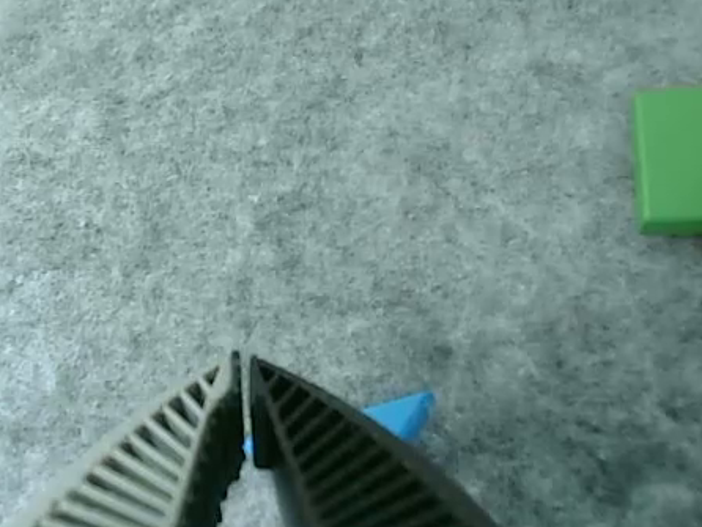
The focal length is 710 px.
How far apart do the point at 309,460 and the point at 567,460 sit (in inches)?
3.21

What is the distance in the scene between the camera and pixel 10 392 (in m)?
0.200

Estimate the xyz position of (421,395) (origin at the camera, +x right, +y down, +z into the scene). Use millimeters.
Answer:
(16, 30, 162)

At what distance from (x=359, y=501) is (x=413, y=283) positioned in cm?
9.4

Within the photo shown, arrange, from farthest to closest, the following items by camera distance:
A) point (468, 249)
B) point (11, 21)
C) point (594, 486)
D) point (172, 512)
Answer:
1. point (11, 21)
2. point (468, 249)
3. point (594, 486)
4. point (172, 512)

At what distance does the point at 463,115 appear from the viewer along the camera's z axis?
193 mm

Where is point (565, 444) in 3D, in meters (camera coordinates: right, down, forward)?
(0.048, 0.040, 0.162)

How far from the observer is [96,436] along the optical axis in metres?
0.188

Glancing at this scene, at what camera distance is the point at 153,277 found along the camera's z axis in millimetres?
201

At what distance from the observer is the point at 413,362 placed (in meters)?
0.175

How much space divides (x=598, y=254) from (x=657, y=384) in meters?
0.032

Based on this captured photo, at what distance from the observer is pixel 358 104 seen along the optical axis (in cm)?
20.2

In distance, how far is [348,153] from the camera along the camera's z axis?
0.198m

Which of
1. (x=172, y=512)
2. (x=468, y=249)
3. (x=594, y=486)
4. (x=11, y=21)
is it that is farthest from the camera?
(x=11, y=21)

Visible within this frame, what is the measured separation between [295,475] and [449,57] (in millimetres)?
139

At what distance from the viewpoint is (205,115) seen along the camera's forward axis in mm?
215

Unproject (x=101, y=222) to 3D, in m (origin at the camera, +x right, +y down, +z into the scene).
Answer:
(-0.076, -0.012, 0.212)

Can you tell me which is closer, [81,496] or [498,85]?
[81,496]

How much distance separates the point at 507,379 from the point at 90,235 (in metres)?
0.128

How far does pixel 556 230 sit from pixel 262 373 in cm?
8.9

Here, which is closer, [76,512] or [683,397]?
[76,512]

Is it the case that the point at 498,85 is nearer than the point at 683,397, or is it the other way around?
the point at 683,397

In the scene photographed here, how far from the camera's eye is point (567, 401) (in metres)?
0.165
